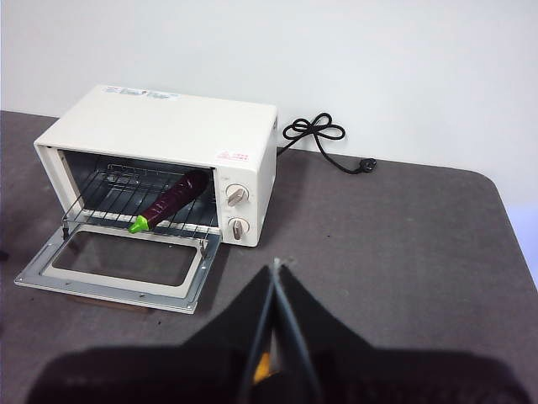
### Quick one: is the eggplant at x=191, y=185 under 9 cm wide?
Yep

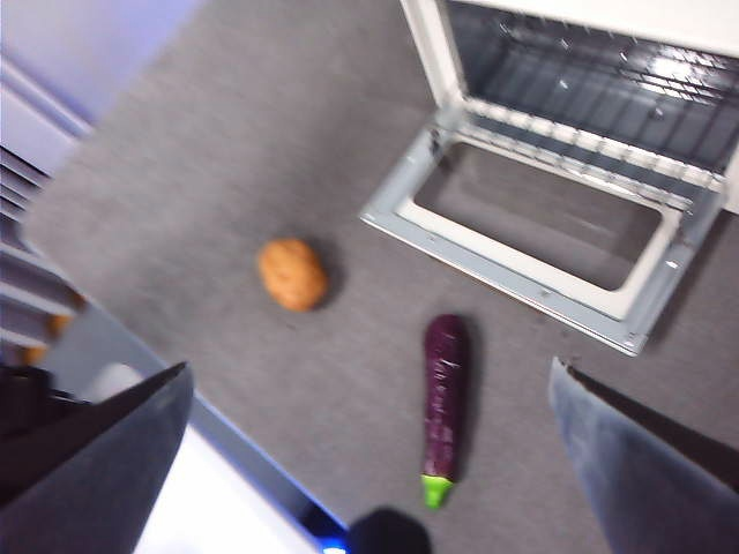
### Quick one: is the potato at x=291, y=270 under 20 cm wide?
Yep

